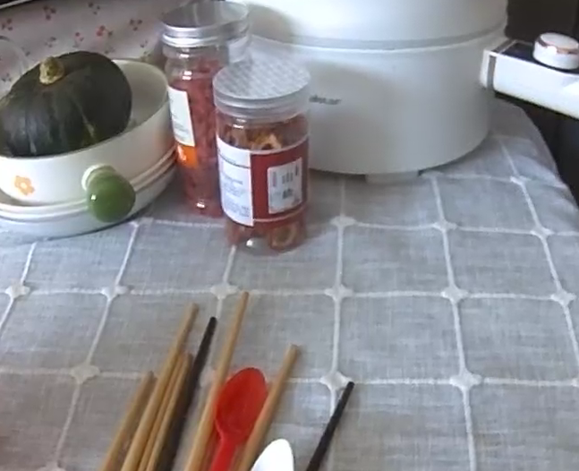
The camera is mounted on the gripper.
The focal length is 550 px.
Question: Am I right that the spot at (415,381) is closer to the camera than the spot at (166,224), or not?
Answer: Yes

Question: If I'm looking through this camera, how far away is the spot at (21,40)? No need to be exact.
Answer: 641 mm

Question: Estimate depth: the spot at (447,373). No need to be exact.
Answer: 352 mm

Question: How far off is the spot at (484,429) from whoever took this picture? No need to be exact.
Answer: 320 mm

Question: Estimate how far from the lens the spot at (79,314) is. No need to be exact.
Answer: 402 mm

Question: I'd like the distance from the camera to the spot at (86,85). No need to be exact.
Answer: 448 mm

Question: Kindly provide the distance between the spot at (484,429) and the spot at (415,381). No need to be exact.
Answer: 49 mm

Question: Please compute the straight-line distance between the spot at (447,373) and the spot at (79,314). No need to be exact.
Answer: 234 mm

